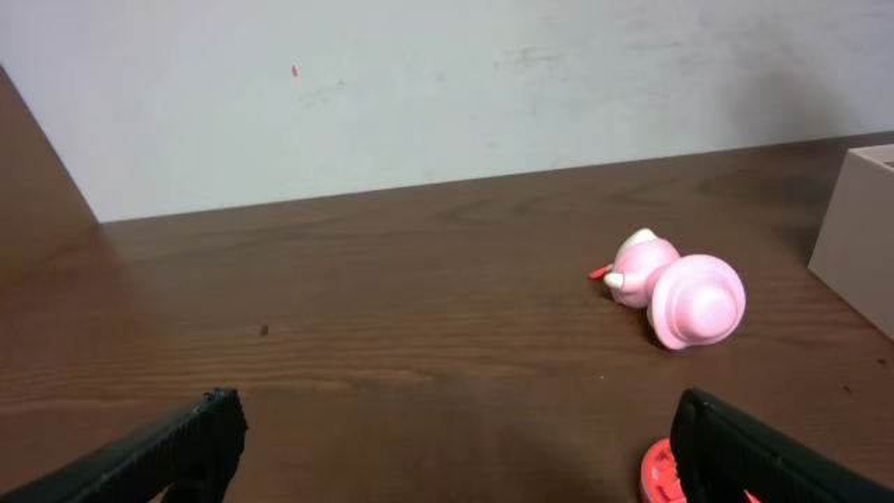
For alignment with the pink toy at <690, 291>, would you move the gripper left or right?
Looks like right.
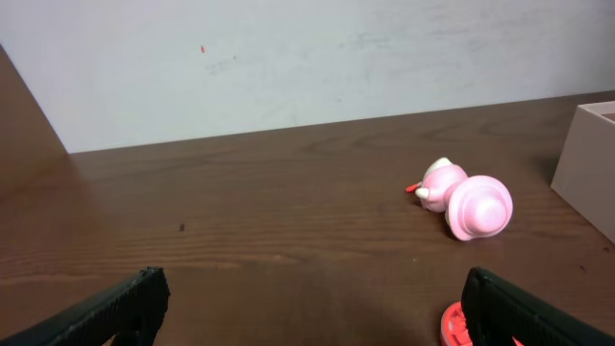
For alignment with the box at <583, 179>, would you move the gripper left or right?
Looks like right.
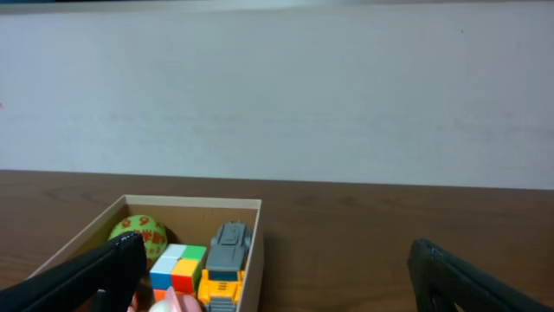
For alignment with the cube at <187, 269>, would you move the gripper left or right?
Looks like left.
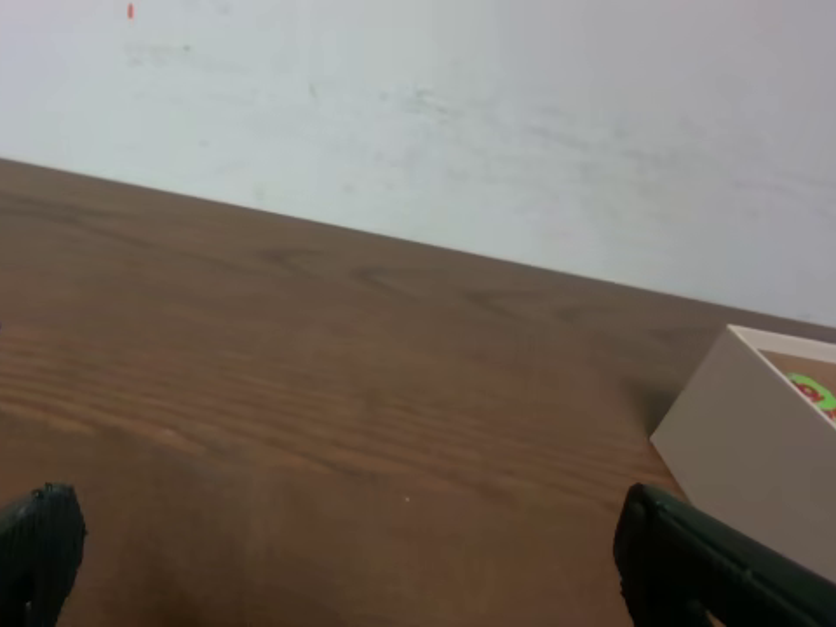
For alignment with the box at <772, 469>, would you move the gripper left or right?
Looks like right.
